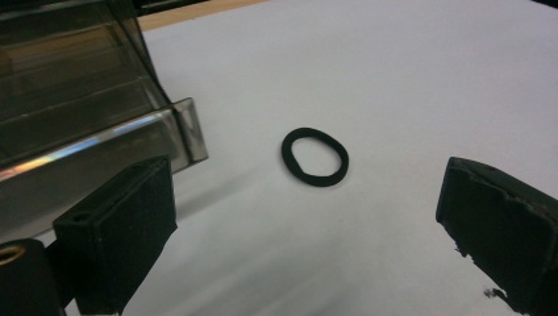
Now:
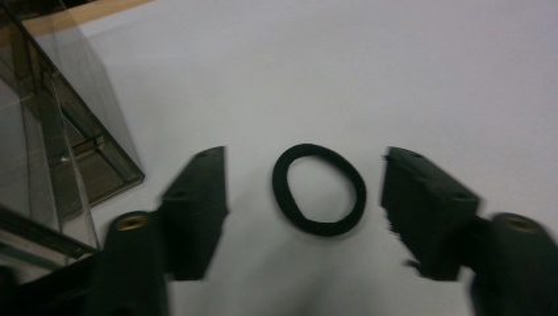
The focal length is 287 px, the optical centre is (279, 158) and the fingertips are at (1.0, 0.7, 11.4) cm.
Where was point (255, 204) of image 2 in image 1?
[269, 168]
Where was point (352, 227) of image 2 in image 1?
[339, 180]
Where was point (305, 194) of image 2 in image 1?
[305, 161]
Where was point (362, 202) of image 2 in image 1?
[346, 164]
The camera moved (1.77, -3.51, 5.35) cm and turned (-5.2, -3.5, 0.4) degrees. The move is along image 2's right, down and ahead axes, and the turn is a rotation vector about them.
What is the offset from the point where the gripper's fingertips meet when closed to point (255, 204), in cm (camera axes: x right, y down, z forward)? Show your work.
Match in image 1: (269, 168)
Lens distortion: small
With the camera's turn undone = (269, 168) rotated by (5.2, 3.5, -0.4) degrees = (287, 142)
Shift in y = 142 − 204 = -62 px
Pixels from centre = 142 − 158 = -16 px
Depth = (focal length × move down − pixels from centre × move ahead) / shift = (287 × (-3.51) − (-16) × 5.35) / (-62) = (-1007.37 − (-85.6)) / (-62) = -921.77 / (-62) = 14.9 cm
Right of the camera = (x − centre x) × depth / focal length = (255 − 279) × 14.9 / 287 = -1.2 cm
Down from the camera = (y − centre y) × depth / focal length = (204 − 158) × 14.9 / 287 = 2.4 cm
From the fingertips = (right, down, depth) − fingertips = (-1.2, 2.4, 14.9) − (1.0, 0.7, 11.4) = (-2.2, 1.7, 3.5) cm
Is that point where the fingertips would close? no
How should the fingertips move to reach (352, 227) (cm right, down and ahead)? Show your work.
Match in image 1: (339, 180)
Lens distortion: small
With the camera's turn undone = (339, 180) rotated by (5.2, 3.5, -0.4) degrees = (357, 154)
Shift in y = 154 − 227 = -73 px
Pixels from centre = 154 − 158 = -4 px
Depth = (focal length × move down − pixels from centre × move ahead) / shift = (287 × (-3.51) − (-4) × 5.35) / (-73) = (-1007.37 − (-21.4)) / (-73) = -985.97 / (-73) = 13.5 cm
Right of the camera = (x − centre x) × depth / focal length = (352 − 279) × 13.5 / 287 = 3.4 cm
Down from the camera = (y − centre y) × depth / focal length = (227 − 158) × 13.5 / 287 = 3.2 cm
From the fingertips = (right, down, depth) − fingertips = (3.4, 3.2, 13.5) − (1.0, 0.7, 11.4) = (2.4, 2.5, 2.1) cm
Is that point where the fingertips would close? no
